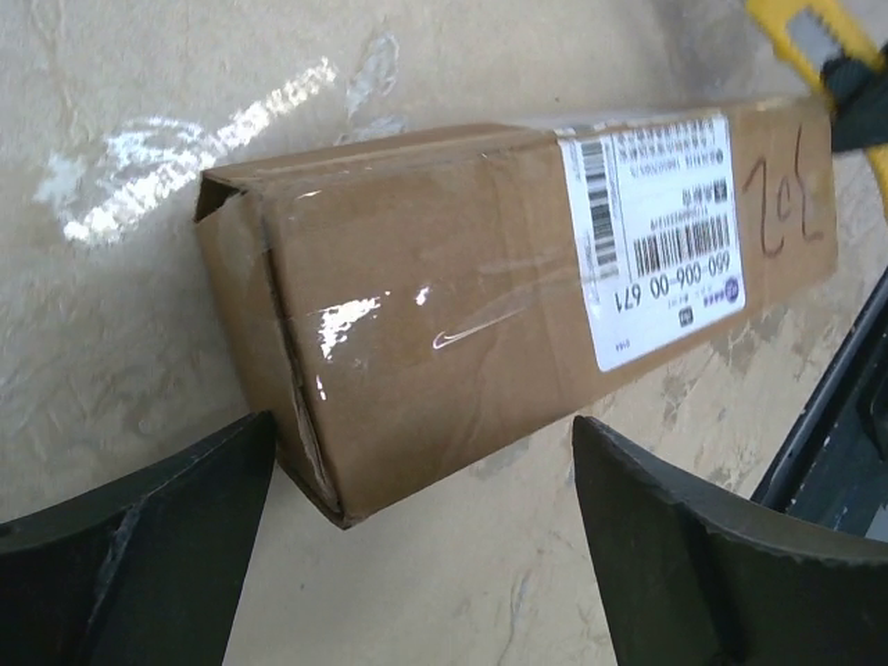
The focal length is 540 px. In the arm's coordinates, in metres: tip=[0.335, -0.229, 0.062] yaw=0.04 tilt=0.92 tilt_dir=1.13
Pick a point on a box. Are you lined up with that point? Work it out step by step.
Box: at (433, 292)
Where the gripper would land, going straight down: (423, 426)
Error right in the image: about -0.010 m
Error up in the image: about 0.036 m
Image right, in the arm's axes = (cos(yaw), sin(yaw)) = (cos(0.04), sin(0.04)) = (0.999, 0.040)
Image up, in the arm's axes = (-sin(yaw), cos(yaw)) = (-0.040, 0.999)
Move = error right * image right + error up * image up = -0.010 * (0.999, 0.040) + 0.036 * (-0.040, 0.999) = (-0.011, 0.036) m
New position = tip + move = (0.335, -0.229) + (-0.011, 0.036) = (0.324, -0.193) m
Length of the move = sqrt((-0.011)^2 + 0.036^2) = 0.038 m
Lined up (within 0.02 m)? 0.038 >= 0.02, so no
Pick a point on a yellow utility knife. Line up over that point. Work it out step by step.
Yellow utility knife: at (809, 31)
Where the gripper would land, going straight down: (423, 426)
Error right in the image: about 0.158 m
Error up in the image: about 0.140 m
Image right, in the arm's axes = (cos(yaw), sin(yaw)) = (cos(0.04), sin(0.04)) = (0.999, 0.040)
Image up, in the arm's axes = (-sin(yaw), cos(yaw)) = (-0.040, 0.999)
Move = error right * image right + error up * image up = 0.158 * (0.999, 0.040) + 0.140 * (-0.040, 0.999) = (0.152, 0.146) m
New position = tip + move = (0.335, -0.229) + (0.152, 0.146) = (0.487, -0.083) m
Length of the move = sqrt(0.152^2 + 0.146^2) = 0.211 m
Lined up to begin with (within 0.02 m)? 0.211 >= 0.02, so no
